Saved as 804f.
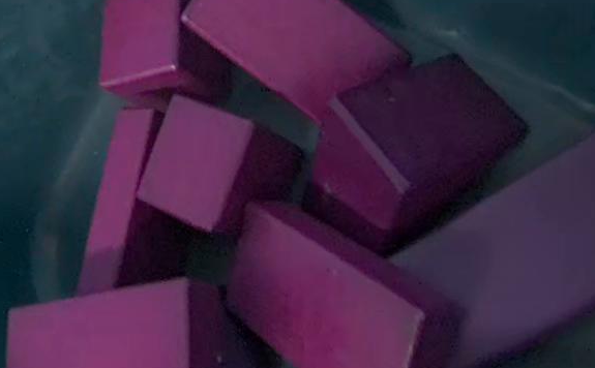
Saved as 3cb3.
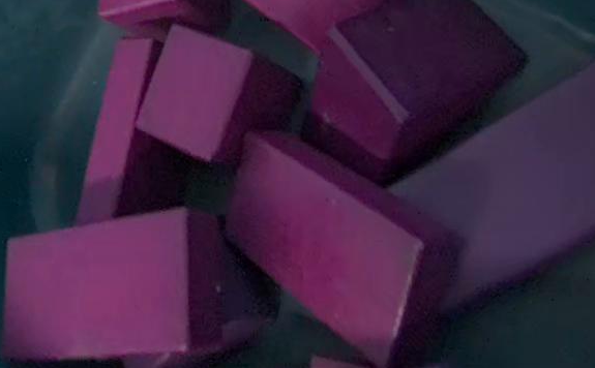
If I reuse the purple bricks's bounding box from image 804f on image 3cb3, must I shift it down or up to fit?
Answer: Up
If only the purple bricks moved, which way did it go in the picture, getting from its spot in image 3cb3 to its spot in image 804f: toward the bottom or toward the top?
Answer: Toward the bottom
